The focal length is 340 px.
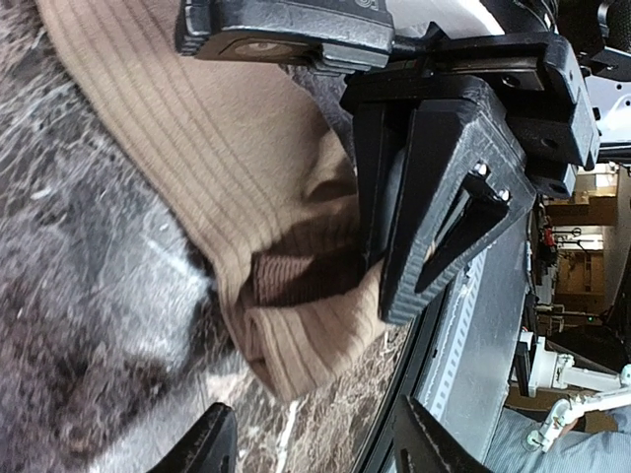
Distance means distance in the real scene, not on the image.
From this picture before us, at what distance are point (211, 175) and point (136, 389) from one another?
7.9cm

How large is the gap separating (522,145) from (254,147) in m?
0.102

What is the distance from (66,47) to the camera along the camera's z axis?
7.6 cm

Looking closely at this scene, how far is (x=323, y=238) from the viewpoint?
0.139 m

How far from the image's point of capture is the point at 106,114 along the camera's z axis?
0.089 meters

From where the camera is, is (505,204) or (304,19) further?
(505,204)

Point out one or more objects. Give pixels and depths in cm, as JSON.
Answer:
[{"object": "tan ribbed knit sock", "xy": [197, 168], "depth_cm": 11.3}]

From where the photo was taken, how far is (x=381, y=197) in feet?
0.387

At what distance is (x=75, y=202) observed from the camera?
83 mm

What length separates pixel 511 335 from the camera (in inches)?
21.04

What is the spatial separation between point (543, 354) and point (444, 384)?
754 millimetres

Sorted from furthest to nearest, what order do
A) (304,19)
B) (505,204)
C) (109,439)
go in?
(505,204), (109,439), (304,19)

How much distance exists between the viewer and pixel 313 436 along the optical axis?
0.511 ft

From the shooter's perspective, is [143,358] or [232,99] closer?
[143,358]

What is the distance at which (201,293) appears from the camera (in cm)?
11.5

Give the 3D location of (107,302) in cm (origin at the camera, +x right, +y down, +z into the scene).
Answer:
(-6.1, 2.0, 9.0)

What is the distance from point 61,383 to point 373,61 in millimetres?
128

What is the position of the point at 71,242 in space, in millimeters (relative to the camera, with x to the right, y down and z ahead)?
(-69, 2, 83)
